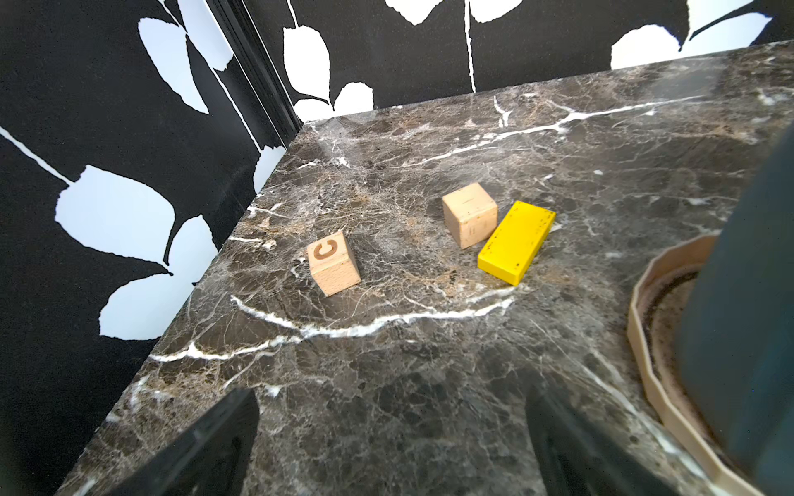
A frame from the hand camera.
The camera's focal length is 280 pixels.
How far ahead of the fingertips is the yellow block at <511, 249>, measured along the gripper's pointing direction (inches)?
3.9
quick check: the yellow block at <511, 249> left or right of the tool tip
right
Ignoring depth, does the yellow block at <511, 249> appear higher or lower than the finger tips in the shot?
higher
